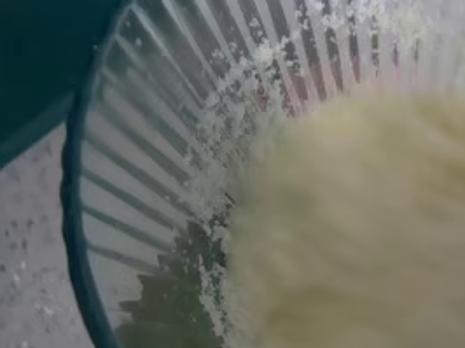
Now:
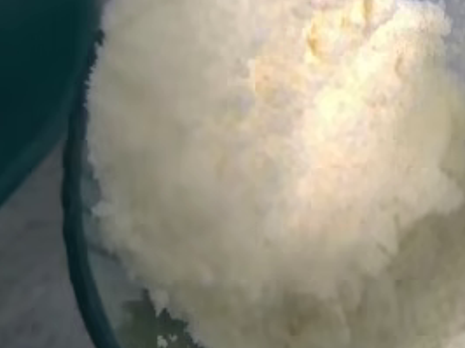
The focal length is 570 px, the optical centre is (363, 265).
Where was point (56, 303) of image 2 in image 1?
out of view
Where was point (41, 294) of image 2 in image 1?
out of view
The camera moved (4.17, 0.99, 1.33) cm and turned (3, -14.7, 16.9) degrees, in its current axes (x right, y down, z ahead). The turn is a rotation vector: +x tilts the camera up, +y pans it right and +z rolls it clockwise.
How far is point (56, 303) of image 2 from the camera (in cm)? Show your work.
In image 1: out of view, so can't triangulate
Depth by eye ≈ 22.0 cm
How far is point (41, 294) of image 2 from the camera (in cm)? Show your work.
In image 1: out of view, so can't triangulate
Depth by eye ≈ 21.5 cm
